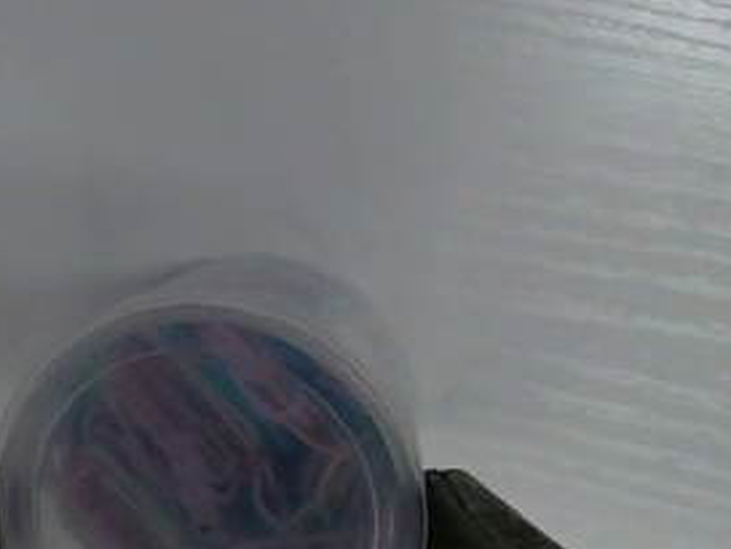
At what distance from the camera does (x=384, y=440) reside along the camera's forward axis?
0.434ft

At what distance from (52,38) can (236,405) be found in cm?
8.5

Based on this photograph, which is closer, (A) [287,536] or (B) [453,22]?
(A) [287,536]

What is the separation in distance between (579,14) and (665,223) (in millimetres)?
37

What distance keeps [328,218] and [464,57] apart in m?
0.034

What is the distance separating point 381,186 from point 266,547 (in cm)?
7.3

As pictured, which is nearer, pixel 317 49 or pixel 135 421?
pixel 135 421

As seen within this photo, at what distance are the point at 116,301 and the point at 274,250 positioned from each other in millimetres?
30

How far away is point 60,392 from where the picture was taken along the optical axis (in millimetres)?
129

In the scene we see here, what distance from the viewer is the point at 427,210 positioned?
0.182 meters

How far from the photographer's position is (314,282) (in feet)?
0.601

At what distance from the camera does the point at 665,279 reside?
183 millimetres

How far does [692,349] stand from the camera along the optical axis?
0.603ft

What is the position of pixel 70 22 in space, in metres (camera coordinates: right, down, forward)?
(-0.051, -0.043, 0.179)

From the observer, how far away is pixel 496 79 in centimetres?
17.9

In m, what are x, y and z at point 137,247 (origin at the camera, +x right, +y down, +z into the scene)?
(-0.040, -0.005, 0.183)

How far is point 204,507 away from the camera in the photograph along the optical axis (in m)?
0.130

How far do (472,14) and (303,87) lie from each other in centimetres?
3.0

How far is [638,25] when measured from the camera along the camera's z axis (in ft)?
0.585

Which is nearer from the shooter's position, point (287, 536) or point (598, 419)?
point (287, 536)

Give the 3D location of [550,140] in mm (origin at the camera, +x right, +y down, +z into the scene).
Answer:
(30, -22, 180)
